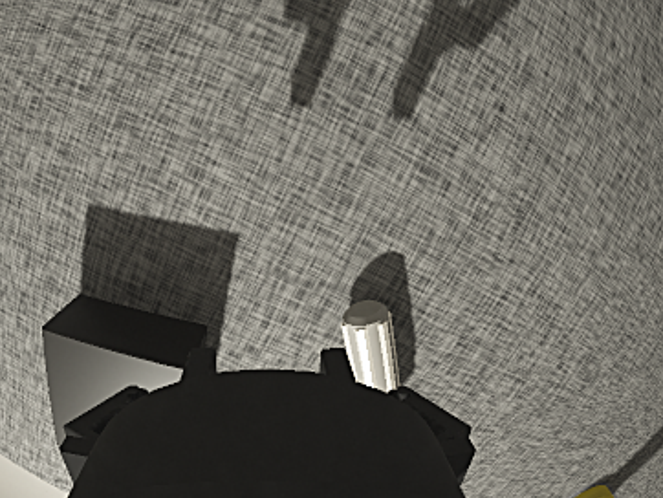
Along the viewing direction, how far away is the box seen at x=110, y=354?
I'd estimate 0.16 m.
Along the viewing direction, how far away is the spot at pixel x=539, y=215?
I'd estimate 0.21 m.
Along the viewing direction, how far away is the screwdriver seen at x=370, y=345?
I'd estimate 0.19 m.
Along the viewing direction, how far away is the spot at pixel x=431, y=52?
I'd estimate 0.18 m.
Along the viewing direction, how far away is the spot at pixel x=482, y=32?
I'd estimate 0.17 m.
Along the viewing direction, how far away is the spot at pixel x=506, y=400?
I'd estimate 0.25 m.
